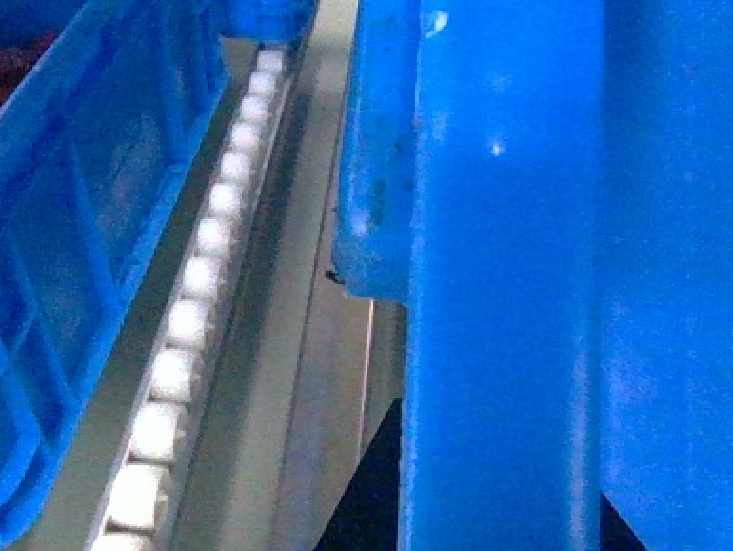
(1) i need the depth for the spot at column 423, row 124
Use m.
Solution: It's about 0.066 metres away.
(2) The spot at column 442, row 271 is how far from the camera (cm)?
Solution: I'd say 6.6 centimetres.
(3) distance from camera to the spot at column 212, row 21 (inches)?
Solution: 22.4 inches or so.
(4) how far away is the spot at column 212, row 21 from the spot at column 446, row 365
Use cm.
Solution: I get 55.3 centimetres.
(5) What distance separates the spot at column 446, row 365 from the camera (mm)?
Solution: It's about 65 millimetres away.
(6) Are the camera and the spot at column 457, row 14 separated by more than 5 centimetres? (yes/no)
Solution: Yes.
